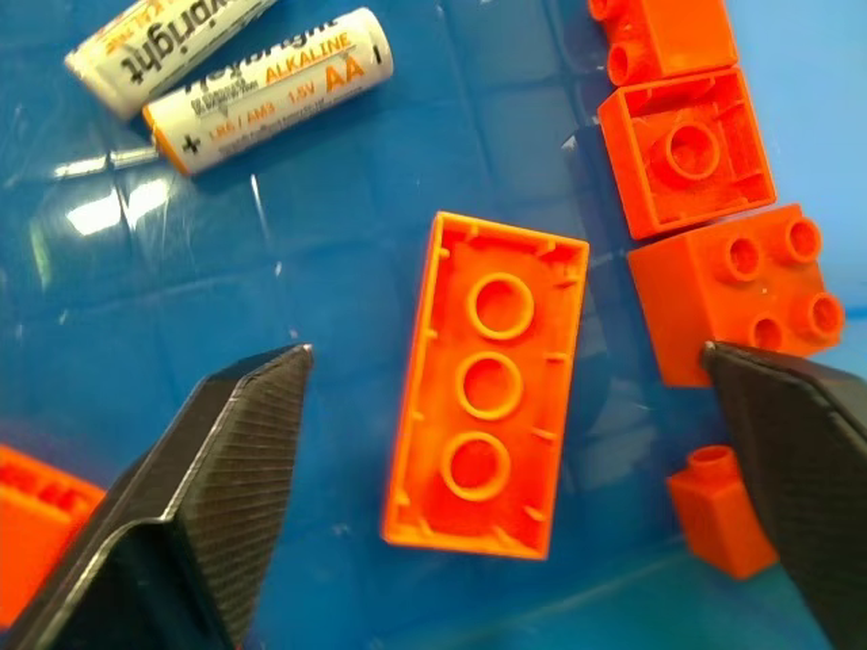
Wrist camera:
### Measuring in pixels up from the bottom edge of the photo, is the orange brick at pixel (485, 392) at a greater height than the battery at pixel (209, 121)?
No

### If this photo were turned upside down, which would then appear lower in it: the orange brick at pixel (485, 392) or the battery at pixel (209, 121)?
The battery

### Seen from behind a backlit sign showing this photo, does the battery at pixel (209, 121) appear to the left or right of the orange brick at pixel (485, 392)?
Right

### Were this image turned on its side counterclockwise, would the battery at pixel (209, 121) be shown above or below the orange brick at pixel (485, 392)?
Below

